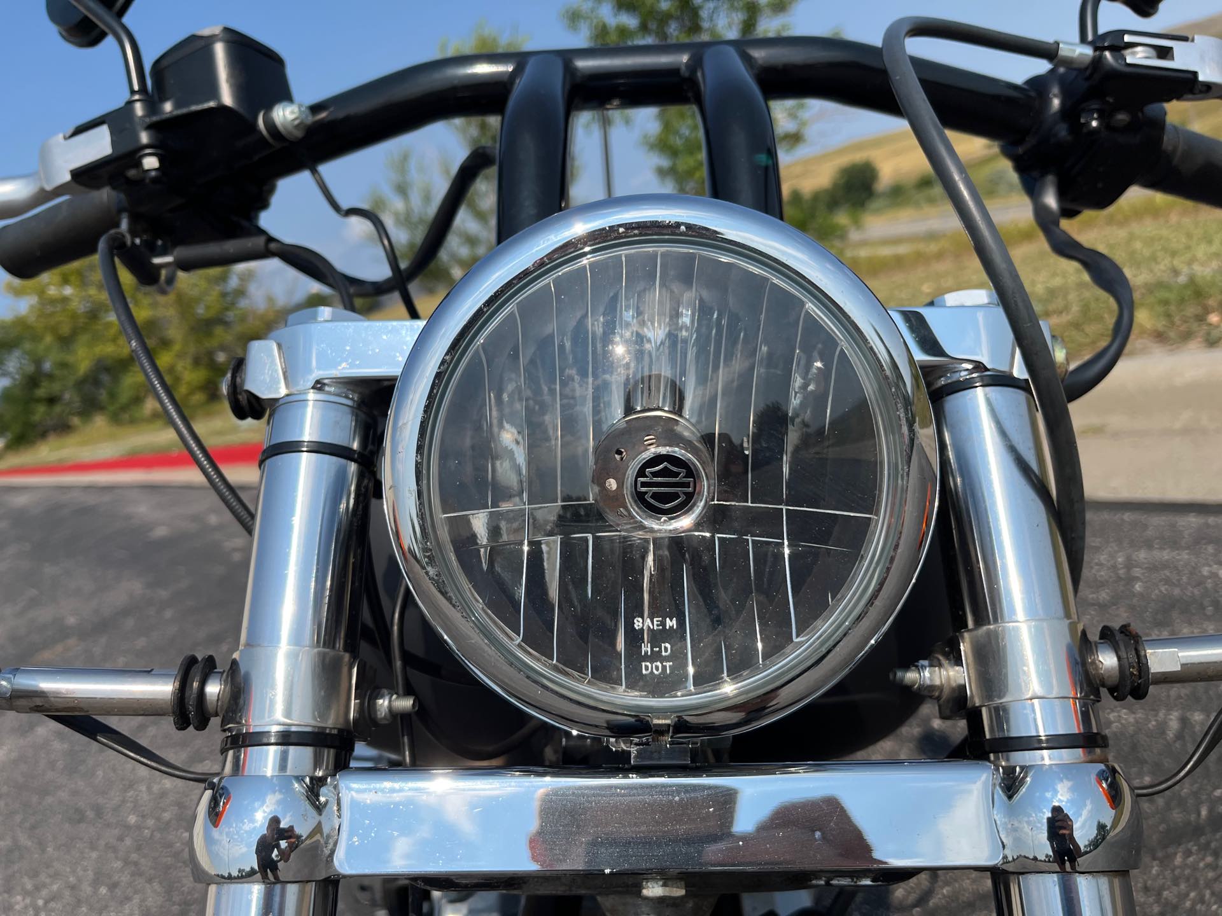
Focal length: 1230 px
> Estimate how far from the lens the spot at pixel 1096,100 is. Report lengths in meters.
Relative to the camera, the spot at pixel 1096,100 sits at a depth of 0.599 meters.
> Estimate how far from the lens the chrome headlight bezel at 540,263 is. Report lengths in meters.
Relative to the camera, the chrome headlight bezel at 540,263 sits at a depth of 0.398 meters.
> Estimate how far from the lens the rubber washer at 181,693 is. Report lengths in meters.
Relative to the camera, the rubber washer at 181,693 sits at a depth of 0.437 meters.
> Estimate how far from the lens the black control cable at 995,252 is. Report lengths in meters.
Relative to the camera, the black control cable at 995,252 sits at a depth of 0.438 meters.
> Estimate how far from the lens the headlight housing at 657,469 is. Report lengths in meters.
Relative to the camera, the headlight housing at 657,469 sits at a depth of 0.393 meters.
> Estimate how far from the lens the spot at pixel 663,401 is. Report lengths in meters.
Relative to the camera, the spot at pixel 663,401 sits at a depth of 0.406 meters.
